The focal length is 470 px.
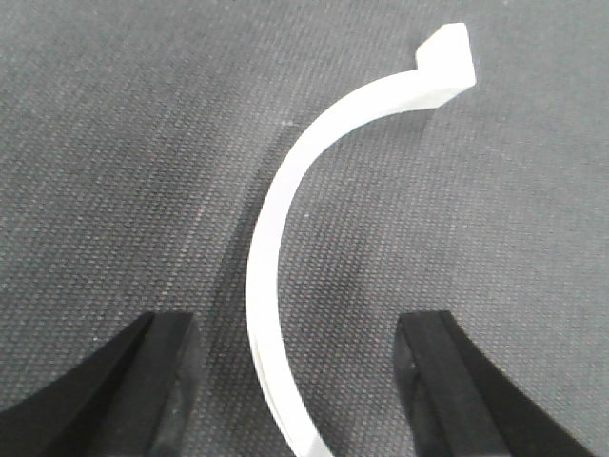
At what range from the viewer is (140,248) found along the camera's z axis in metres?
0.152

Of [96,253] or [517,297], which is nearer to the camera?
[96,253]

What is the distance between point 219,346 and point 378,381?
0.054 m

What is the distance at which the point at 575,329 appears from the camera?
0.179 meters

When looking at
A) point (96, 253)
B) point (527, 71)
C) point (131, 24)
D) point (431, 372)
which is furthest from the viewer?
point (527, 71)

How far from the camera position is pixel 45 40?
163 millimetres

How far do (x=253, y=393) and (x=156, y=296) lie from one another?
0.043m

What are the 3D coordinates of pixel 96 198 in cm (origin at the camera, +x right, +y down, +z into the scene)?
(-6.3, -0.3, 15.3)

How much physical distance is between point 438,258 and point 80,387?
0.131 m

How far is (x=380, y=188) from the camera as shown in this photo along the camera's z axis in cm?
17.7

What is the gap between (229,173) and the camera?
16.5cm

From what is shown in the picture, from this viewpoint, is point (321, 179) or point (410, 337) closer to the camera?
point (410, 337)

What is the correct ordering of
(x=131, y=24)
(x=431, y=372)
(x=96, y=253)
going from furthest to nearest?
(x=131, y=24) > (x=96, y=253) > (x=431, y=372)

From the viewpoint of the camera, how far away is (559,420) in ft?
0.551

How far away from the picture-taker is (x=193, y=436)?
14.0 centimetres

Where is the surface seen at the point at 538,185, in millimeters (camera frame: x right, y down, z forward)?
(100, -9, 193)

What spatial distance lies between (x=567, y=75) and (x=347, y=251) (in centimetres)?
13.5

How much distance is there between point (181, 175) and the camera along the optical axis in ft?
0.529

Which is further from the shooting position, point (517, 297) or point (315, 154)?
point (517, 297)

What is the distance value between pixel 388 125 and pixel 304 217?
0.052 m

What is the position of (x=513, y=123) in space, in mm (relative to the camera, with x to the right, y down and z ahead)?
(92, -35, 199)

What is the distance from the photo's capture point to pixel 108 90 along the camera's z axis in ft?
0.536

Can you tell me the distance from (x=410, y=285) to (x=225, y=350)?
0.224 ft
